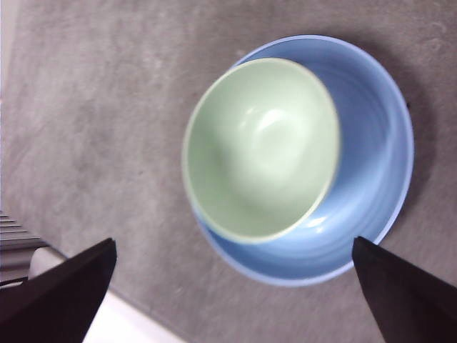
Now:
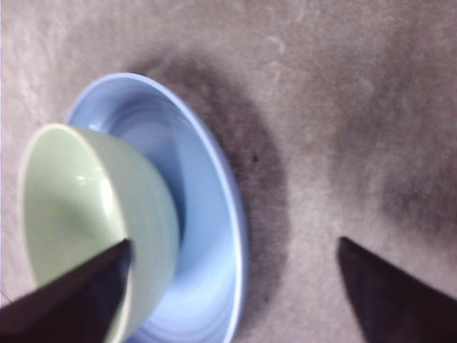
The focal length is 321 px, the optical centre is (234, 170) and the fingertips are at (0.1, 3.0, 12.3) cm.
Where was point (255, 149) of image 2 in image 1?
[408, 98]
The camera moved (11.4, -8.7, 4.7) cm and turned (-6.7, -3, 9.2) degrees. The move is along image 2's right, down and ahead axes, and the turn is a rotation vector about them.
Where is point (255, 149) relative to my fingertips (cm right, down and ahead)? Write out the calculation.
Match in image 1: (408, 98)
Lens distortion: small
Without the rotation = (408, 98) rotated by (6.7, 3, -9.2) degrees = (420, 24)
Parallax in x = 420 - 255 = 165 px
Pixels from centre = 420 - 234 = 186 px
Depth = (focal length · move right - pixels from centre · move ahead) / parallax = (321 · 11.4 - 186 · 4.7) / 165 = (3659.4 - 874.2) / 165 = 2785.2 / 165 = 16.9 cm
Right of the camera = (x - centre x) · depth / focal length = (255 - 234) · 16.9 / 321 = 1.1 cm
Down from the camera = (y - centre y) · depth / focal length = (149 - 170) · 16.9 / 321 = -1.1 cm
Offset = (right, down, depth) - fingertips = (1.1, -1.1, 16.9) - (0.1, 3.0, 12.3) = (1.0, -4.1, 4.6) cm
Is that point where the fingertips would close? no
